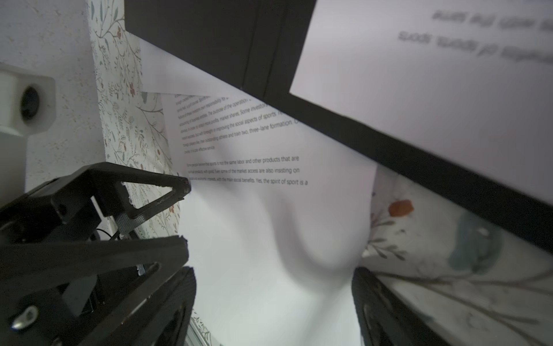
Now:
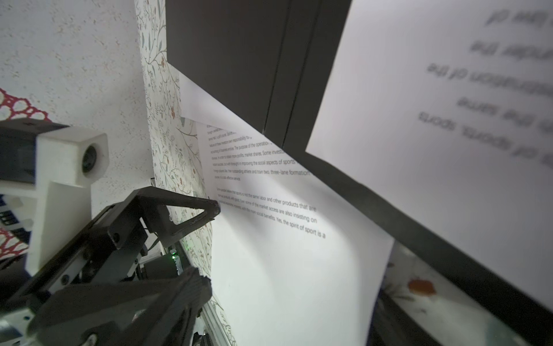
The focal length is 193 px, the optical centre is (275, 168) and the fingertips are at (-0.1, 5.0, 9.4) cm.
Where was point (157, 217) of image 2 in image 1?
[114, 196]
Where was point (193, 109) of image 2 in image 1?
[157, 79]
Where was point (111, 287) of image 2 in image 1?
[61, 246]
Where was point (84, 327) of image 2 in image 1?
[23, 291]
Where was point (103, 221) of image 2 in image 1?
[43, 192]
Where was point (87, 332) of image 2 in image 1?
[25, 301]
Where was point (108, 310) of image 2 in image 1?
[58, 270]
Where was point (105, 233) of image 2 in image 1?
[46, 203]
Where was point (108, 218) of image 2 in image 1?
[49, 189]
